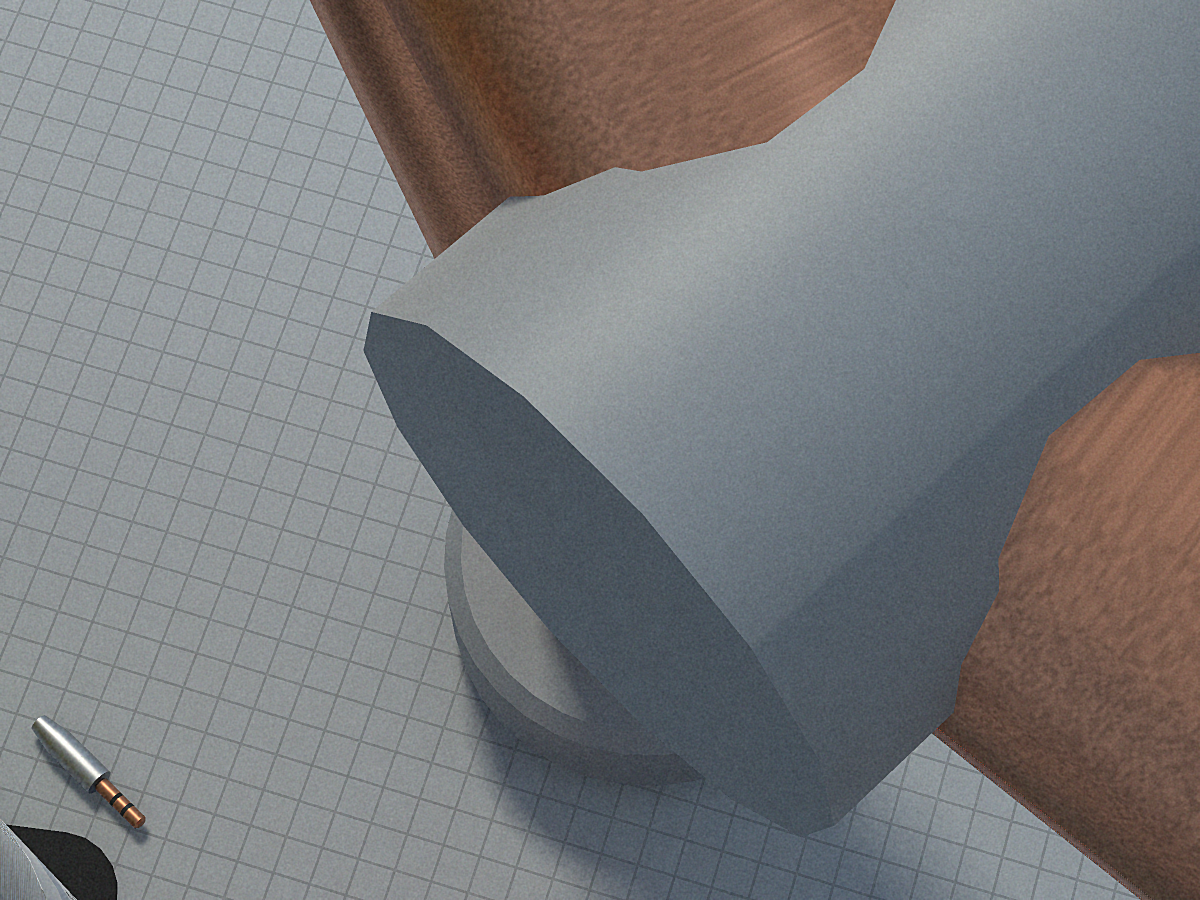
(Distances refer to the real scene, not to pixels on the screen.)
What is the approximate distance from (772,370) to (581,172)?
3.2cm

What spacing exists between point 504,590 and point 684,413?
34.7 centimetres

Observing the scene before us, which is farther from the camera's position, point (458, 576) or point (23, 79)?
point (23, 79)

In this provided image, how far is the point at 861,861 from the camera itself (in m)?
0.59

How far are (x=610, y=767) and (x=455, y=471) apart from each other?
0.31 metres

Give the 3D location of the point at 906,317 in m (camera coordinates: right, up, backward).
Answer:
(0.028, 0.012, -0.241)

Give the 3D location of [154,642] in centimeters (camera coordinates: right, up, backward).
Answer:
(-10.4, -4.5, -61.4)

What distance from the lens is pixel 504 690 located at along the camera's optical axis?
576 mm

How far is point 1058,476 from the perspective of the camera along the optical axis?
0.25 metres

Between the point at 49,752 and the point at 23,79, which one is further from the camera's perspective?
the point at 23,79

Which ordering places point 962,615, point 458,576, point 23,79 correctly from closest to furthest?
point 962,615 → point 458,576 → point 23,79

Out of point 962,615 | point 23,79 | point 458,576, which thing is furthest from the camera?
point 23,79

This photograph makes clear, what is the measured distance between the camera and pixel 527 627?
0.58 metres

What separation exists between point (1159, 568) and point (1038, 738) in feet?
0.07

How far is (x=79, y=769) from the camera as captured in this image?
59.6 centimetres

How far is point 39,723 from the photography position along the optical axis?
1.972ft

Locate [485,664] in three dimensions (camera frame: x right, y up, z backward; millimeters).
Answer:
(-25, -47, -577)

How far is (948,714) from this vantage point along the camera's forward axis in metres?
0.26

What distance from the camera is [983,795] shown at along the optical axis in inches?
23.58

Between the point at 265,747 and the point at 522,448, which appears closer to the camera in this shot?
the point at 522,448

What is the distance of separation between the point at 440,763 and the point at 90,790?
0.261ft

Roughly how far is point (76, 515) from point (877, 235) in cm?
41.3

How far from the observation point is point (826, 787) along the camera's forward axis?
0.25 metres
